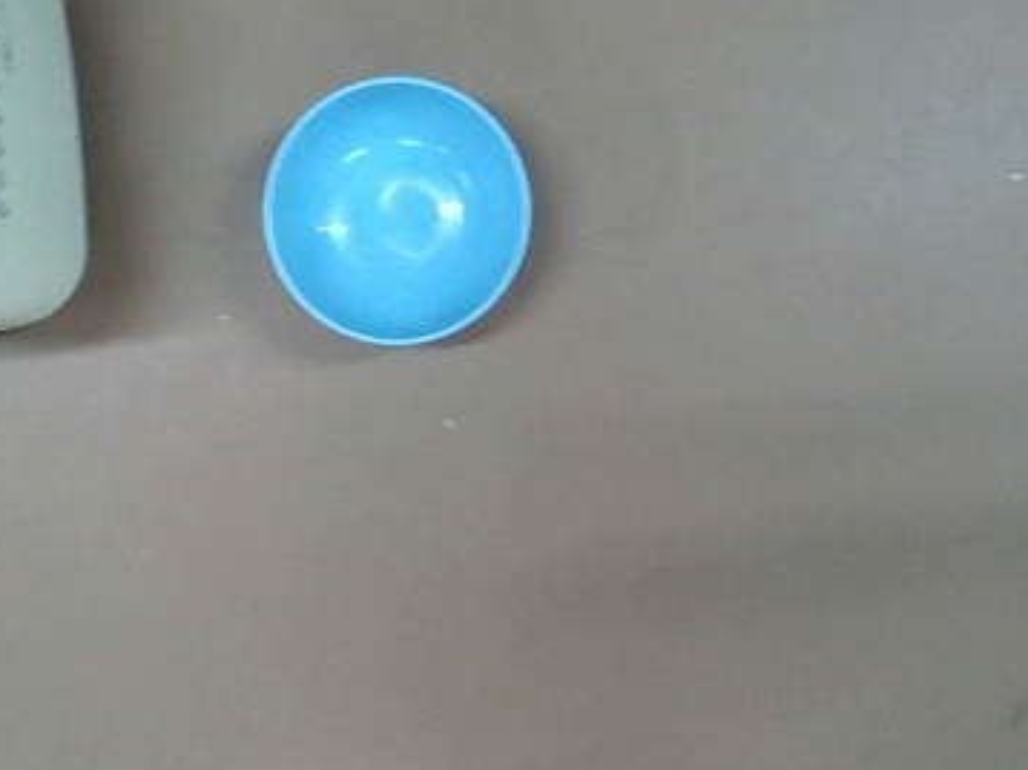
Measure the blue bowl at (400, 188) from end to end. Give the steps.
Real span ≈ 13.7 cm
Endpoints: (397, 79), (397, 343)
Span in pixels = 343 − 79 = 264 px
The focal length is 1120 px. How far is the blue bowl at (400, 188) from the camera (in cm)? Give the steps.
Depth = focal length × real span / span in pixels = 1120 × 13.7 / 264 = 58.1 cm
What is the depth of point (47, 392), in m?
0.631
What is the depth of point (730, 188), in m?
0.614
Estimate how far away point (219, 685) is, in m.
0.645
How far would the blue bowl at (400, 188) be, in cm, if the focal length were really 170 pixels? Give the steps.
Depth = focal length × real span / span in pixels = 170 × 13.7 / 264 = 8.8 cm
